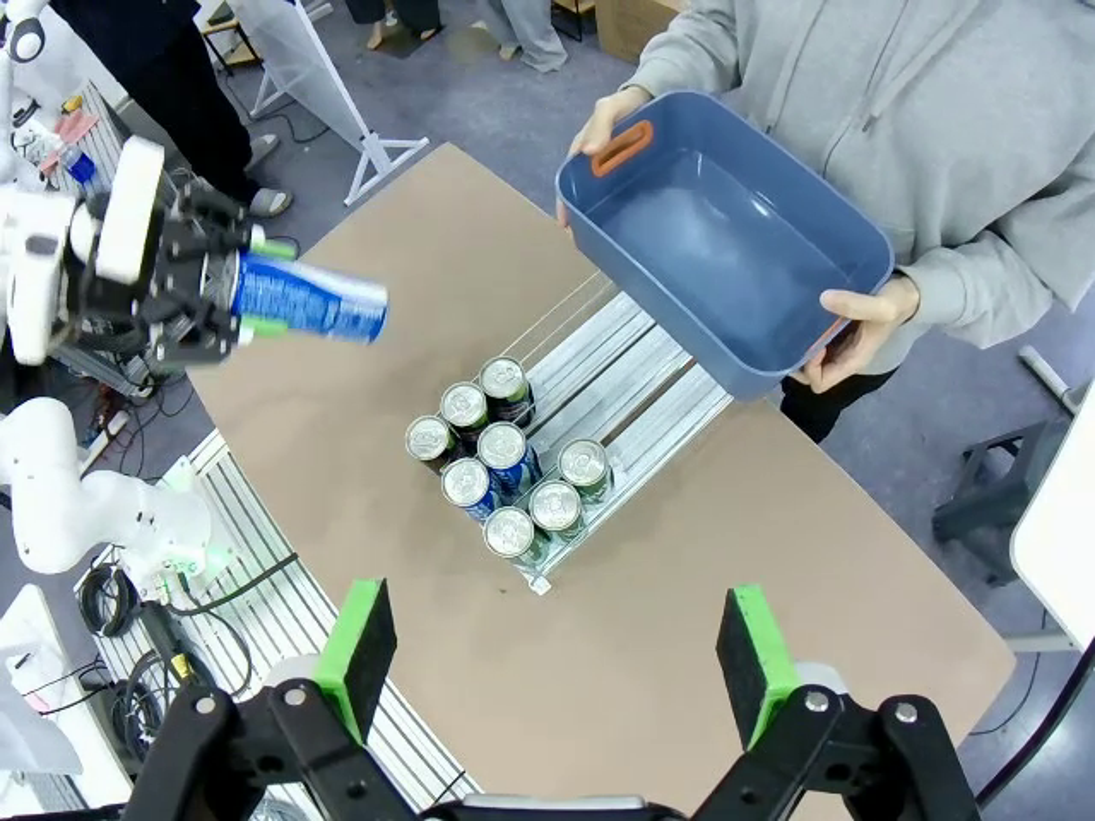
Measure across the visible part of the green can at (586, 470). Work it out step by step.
Real span ≈ 4.9 cm
Opposite edges: (572, 484), (607, 452)
Apparent span = √((607 − 572)² + (484 − 452)²) = 47 px
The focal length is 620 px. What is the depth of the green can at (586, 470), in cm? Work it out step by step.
Distance from the camera = focal length × real span ÷ apparent span = 620 × 4.9 ÷ 47 = 64.6 cm
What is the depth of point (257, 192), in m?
2.131
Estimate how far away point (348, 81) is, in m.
2.348
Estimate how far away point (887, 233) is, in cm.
56.0
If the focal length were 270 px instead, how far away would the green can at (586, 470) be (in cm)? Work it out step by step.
Distance from the camera = focal length × real span ÷ apparent span = 270 × 4.9 ÷ 47 = 28.1 cm
